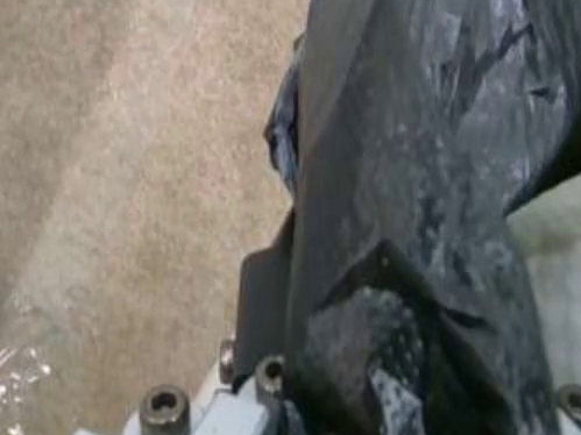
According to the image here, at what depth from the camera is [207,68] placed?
1.977ft

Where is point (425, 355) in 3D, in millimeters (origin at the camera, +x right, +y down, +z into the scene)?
(23, 17, 94)

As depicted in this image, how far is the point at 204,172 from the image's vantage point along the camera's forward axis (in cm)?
54.3

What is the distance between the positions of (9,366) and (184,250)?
158 mm

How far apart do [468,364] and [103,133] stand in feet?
1.567

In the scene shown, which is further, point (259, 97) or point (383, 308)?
point (259, 97)

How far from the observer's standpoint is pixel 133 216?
495mm

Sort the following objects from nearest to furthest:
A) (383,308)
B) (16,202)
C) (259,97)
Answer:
(383,308) < (16,202) < (259,97)

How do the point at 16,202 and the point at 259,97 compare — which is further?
the point at 259,97

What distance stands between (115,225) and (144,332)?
7.8cm

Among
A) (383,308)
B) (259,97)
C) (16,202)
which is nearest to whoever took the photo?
(383,308)

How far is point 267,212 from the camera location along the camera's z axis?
0.554 meters

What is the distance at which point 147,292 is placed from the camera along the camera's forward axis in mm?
471

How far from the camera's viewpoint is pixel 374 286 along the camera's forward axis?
0.098 m

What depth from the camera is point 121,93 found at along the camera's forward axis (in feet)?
1.786

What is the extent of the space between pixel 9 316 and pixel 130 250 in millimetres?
103

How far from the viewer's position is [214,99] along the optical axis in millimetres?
587

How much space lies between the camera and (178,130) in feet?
1.811

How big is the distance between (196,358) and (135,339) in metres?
0.050

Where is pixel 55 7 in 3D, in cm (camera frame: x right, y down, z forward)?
(-23.1, -15.5, 55.6)

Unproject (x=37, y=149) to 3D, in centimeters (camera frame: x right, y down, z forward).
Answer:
(-21.8, -4.4, 48.6)
